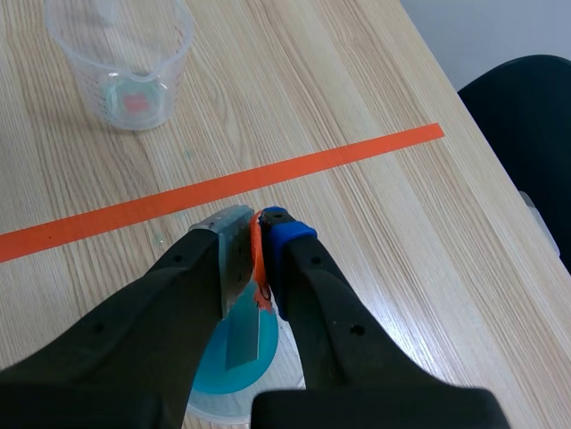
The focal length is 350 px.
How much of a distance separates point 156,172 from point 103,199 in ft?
0.154

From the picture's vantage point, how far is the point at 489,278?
363 mm

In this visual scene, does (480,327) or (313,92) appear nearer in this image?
(480,327)

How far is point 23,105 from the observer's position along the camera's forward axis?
0.942 feet

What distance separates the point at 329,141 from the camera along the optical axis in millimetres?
367

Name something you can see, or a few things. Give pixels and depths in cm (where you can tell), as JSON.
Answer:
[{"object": "blue liquid", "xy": [223, 380], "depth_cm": 23.2}, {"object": "strip", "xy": [258, 254]}]

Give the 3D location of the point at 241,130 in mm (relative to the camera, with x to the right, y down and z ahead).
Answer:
(-48, -81, 340)

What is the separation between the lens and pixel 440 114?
433 millimetres

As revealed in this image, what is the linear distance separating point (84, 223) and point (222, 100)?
0.562 feet

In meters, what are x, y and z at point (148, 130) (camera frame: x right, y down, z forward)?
(-0.127, -0.074, 0.311)

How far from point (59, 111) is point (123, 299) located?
0.966 ft

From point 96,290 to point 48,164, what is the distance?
11.2cm

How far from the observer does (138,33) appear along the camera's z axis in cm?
34.4

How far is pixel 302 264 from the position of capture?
91mm

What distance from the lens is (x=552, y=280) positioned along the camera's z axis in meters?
0.389

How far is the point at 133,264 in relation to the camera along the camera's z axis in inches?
10.35

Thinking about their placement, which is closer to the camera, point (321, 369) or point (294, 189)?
point (321, 369)

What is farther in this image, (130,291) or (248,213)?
(248,213)
